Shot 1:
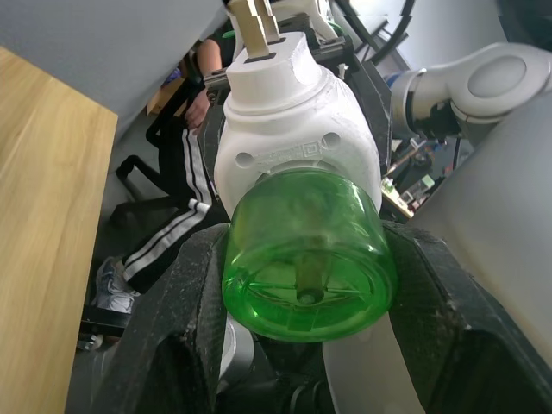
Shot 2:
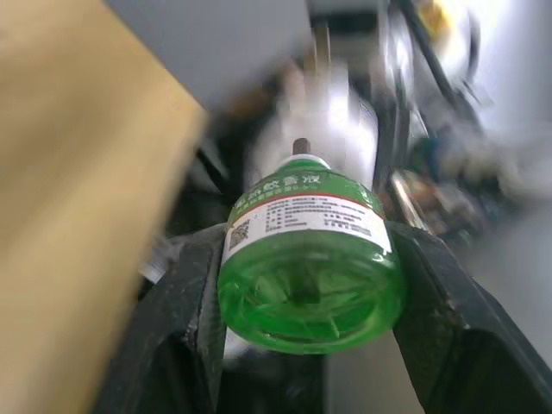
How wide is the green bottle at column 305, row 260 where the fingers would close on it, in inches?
1.8 inches.
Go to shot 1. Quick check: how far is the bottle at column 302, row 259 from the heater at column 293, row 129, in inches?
1.5 inches.
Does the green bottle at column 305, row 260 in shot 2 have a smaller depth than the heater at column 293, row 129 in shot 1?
Yes.
